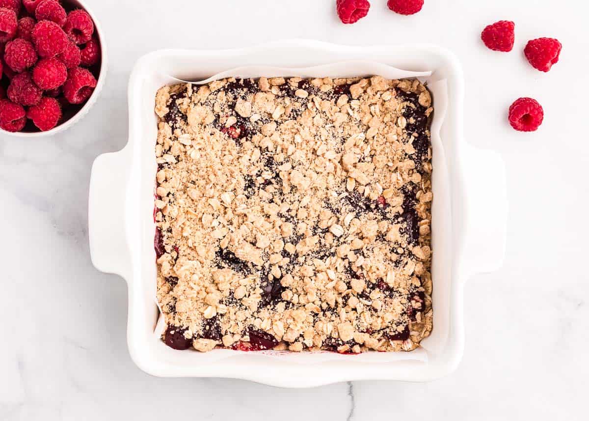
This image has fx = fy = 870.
Depth estimate for the fresh raspberry at (49, 39), please. (Unit: metres)
approximately 0.601 meters
From where this photo was taken, how far away is the spot at (208, 92) (metres)?
approximately 0.641 meters
Find the real distance, not the image one, between the baking dish handle at (485, 210) and the baked streusel crumb at (294, 215). (Unit: metres)
approximately 0.138 meters
Camera distance of the white square baking dish (metres)?
approximately 0.615 meters
Need depth of the spot at (489, 11) from the camera. (Unit: metres)
approximately 0.703 meters
Check: the baked streusel crumb nearer than 1 meter to camera? Reply YES or NO.
YES
